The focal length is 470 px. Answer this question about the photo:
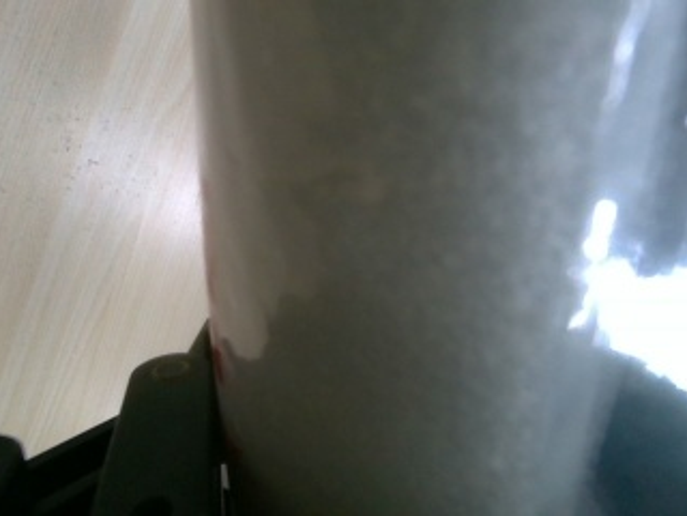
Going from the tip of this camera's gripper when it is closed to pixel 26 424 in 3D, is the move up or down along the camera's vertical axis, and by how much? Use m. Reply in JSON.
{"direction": "down", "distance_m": 0.072}

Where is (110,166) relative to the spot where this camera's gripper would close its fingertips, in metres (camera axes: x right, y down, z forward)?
(-0.119, -0.053, 0.109)

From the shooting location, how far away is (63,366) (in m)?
0.233

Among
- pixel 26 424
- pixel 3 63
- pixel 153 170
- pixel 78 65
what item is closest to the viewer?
pixel 3 63

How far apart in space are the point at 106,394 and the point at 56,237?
125mm

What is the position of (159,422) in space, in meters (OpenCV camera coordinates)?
(-0.025, 0.022, 0.063)

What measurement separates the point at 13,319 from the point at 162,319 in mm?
138

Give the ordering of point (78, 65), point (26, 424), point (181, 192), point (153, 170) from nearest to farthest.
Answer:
point (78, 65)
point (26, 424)
point (153, 170)
point (181, 192)

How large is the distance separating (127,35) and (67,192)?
75mm

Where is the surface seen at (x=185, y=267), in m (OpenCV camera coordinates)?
(-0.115, 0.007, 0.338)

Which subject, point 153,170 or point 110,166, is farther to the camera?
point 153,170

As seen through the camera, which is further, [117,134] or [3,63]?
[117,134]

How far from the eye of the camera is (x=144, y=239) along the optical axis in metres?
0.272

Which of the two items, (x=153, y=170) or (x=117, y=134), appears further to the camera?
(x=153, y=170)

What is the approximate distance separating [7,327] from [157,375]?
0.156 meters

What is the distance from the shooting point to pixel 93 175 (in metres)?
0.211

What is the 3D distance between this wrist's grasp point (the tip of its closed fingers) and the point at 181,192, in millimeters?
224

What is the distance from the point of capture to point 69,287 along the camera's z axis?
0.219 metres

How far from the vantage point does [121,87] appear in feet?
0.695

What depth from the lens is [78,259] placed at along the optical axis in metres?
0.218

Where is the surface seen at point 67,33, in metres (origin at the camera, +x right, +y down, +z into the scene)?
(-0.104, -0.085, 0.173)

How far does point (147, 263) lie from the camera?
284 mm

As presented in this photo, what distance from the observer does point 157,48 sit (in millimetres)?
231

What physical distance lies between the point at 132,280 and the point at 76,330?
0.149 ft

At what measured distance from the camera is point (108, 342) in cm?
26.7

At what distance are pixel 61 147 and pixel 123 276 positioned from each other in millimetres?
93
